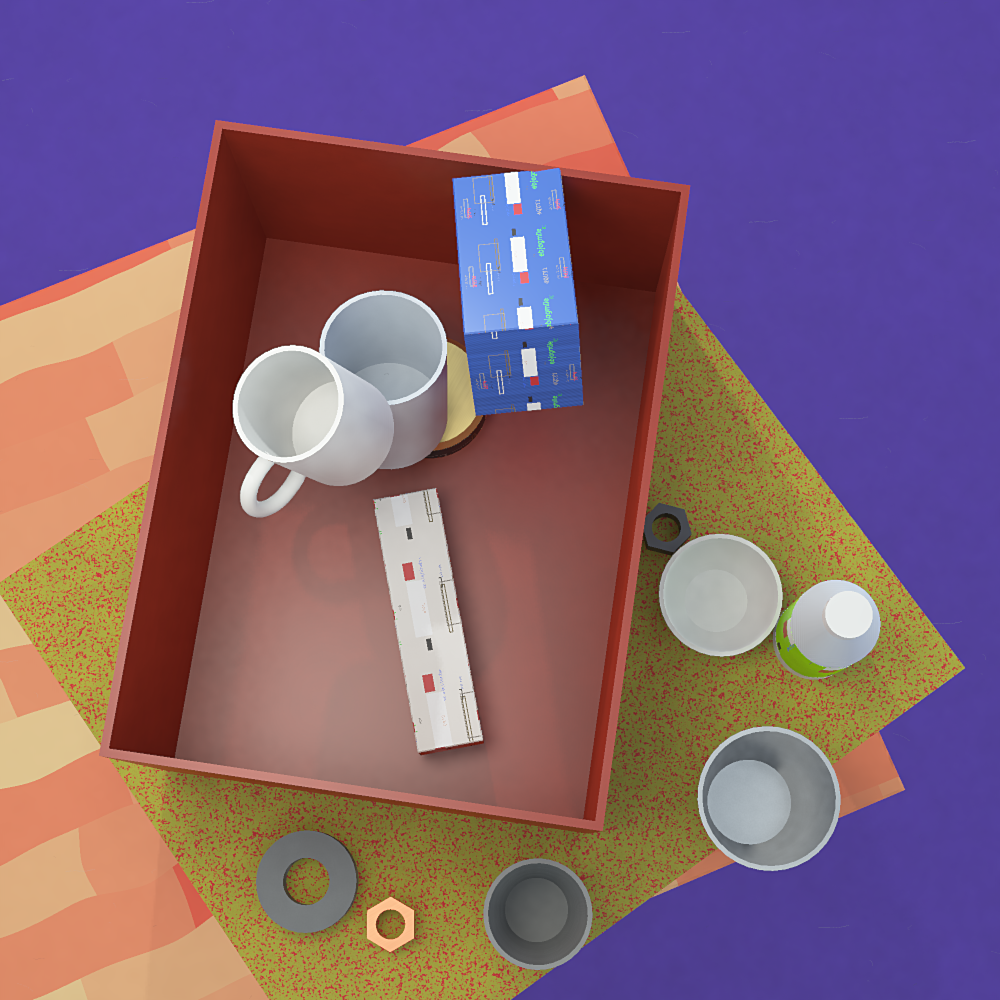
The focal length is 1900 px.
Looking at this photo, what's the depth of pixel (277, 273) in feet? Round it.
Answer: Approximately 5ft.
I want to know how far the nut @ (673, 515) is from the box @ (517, 292). Use feet. Round it.
Answer: Roughly 1ft in a straight line.
How far does the box @ (517, 292) lie from the point of view of this shot in feet? Round it.
Answer: Somewhere near 4ft.
Please report the distance between the lens and the nut @ (673, 515). Use feet. Round it.
Answer: The camera is 4ft from the nut @ (673, 515).
Where along the depth axis is pixel (87, 782), counting from the camera in feet? Round it.
Answer: Roughly 4ft from the viewpoint.
